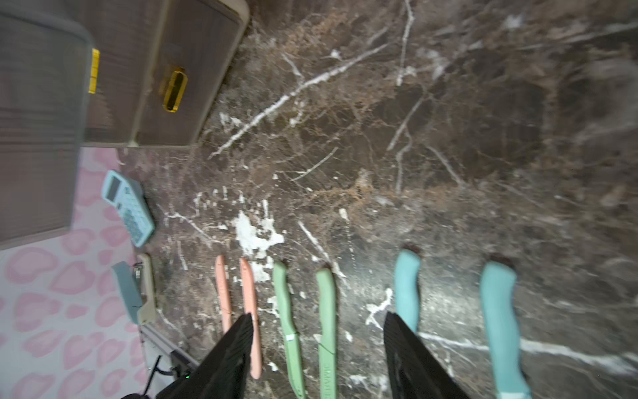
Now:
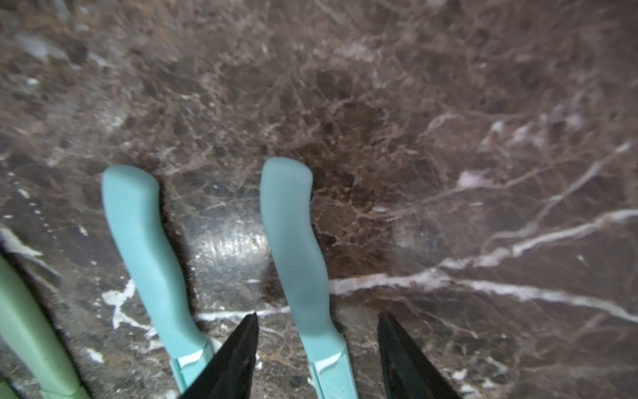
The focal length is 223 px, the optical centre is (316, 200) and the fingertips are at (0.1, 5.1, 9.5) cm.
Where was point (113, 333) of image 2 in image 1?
[364, 327]
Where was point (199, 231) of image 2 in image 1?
[433, 286]
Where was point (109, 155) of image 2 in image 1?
[397, 242]
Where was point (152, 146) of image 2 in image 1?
[420, 243]
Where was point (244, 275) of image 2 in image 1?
[455, 318]
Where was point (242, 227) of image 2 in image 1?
[461, 291]
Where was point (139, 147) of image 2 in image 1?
[413, 242]
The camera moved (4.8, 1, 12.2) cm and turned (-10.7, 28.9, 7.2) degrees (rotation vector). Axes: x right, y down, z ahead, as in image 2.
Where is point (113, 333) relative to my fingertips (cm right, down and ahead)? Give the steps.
In image 1: (364, 327)
Lens distortion: small
Corrected for the turn = (364, 327) rotated by (10.7, -28.9, -7.2) degrees = (262, 277)
Parallax in x = 262 - 113 = 149 px
Pixels from centre = 262 - 316 = -54 px
Depth = (focal length · move right - pixels from centre · move ahead) / parallax = (223 · 4.8 - (-54) · 12.2) / 149 = (1070.4 - (-658.8)) / 149 = 1729.2 / 149 = 11.6 cm
Right of the camera ≈ -10.6 cm
Down from the camera ≈ 6.5 cm
Offset = (right, down, depth) - fingertips = (-10.6, 6.5, 11.6) - (0.1, 5.1, 9.5) = (-10.7, 1.4, 2.1) cm
Between the fingers? no
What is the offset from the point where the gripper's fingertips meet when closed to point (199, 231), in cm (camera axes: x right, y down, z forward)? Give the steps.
In image 1: (433, 286)
Lens distortion: small
Corrected for the turn = (433, 286) rotated by (10.7, -28.9, -7.2) degrees = (315, 227)
Parallax in x = 315 - 199 = 116 px
Pixels from centre = 315 - 316 = -1 px
Depth = (focal length · move right - pixels from centre · move ahead) / parallax = (223 · 4.8 - (-1) · 12.2) / 116 = (1070.4 - (-12.2)) / 116 = 1082.6 / 116 = 9.3 cm
Right of the camera = (x - centre x) · depth / focal length = (199 - 316) · 9.3 / 223 = -4.9 cm
Down from the camera = (y - centre y) · depth / focal length = (231 - 200) · 9.3 / 223 = 1.3 cm
Offset = (right, down, depth) - fingertips = (-4.9, 1.3, 9.3) - (0.1, 5.1, 9.5) = (-5.0, -3.8, -0.2) cm
Between the fingers? no
